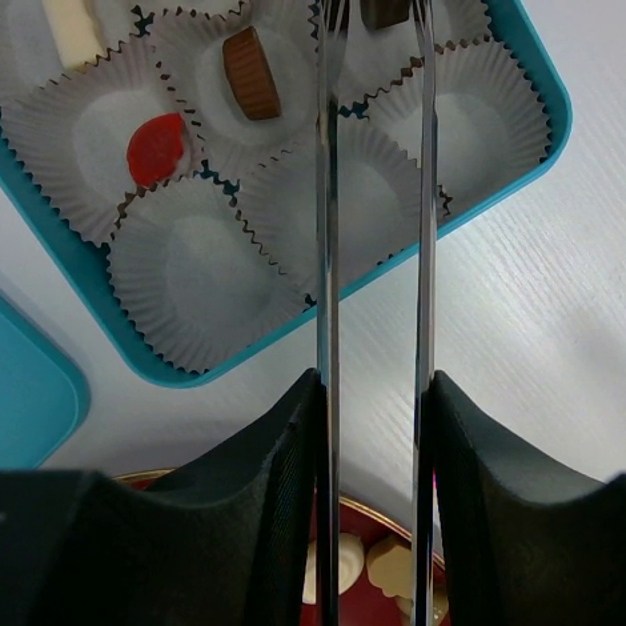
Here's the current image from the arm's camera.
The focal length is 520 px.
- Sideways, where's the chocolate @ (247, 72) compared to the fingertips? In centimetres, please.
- 5.2 cm left.
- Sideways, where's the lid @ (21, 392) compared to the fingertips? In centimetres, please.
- 16.2 cm left.
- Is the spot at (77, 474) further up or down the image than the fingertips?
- Down.
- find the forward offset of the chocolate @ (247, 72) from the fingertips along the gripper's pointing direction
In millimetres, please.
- 132 mm.
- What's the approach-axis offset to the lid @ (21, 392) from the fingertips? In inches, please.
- 1.8 in.
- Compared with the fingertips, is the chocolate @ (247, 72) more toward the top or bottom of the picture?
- Top.
